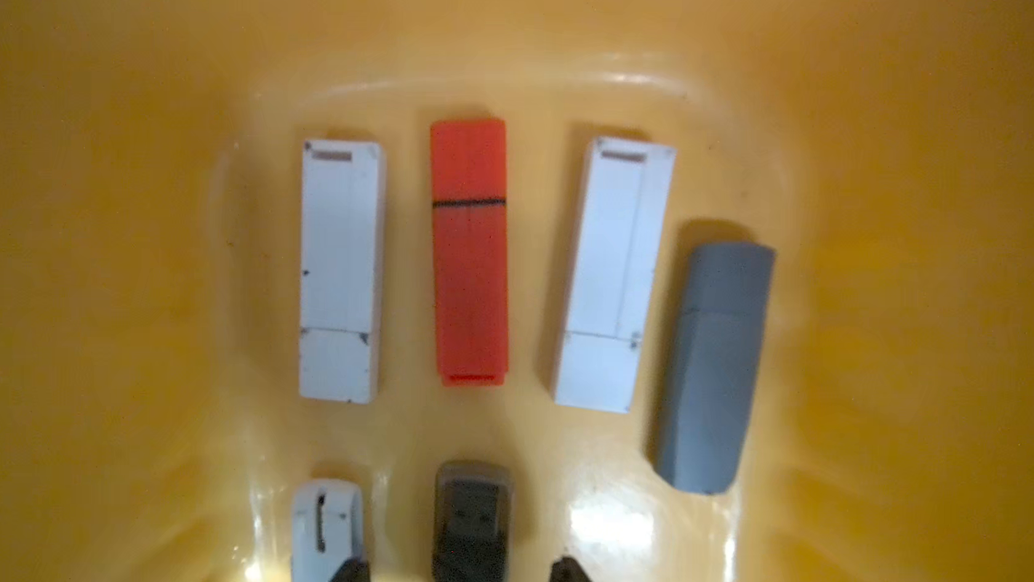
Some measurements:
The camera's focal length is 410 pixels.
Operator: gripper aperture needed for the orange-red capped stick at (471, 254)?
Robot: About 0.7 inches
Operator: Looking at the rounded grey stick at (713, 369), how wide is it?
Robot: About 0.8 inches
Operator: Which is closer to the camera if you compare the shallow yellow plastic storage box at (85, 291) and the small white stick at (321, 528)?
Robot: The shallow yellow plastic storage box
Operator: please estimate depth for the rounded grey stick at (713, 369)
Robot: About 3.8 inches
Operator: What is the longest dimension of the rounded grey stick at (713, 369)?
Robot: About 2.2 inches
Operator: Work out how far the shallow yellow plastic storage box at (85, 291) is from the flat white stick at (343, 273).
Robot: About 1.8 inches
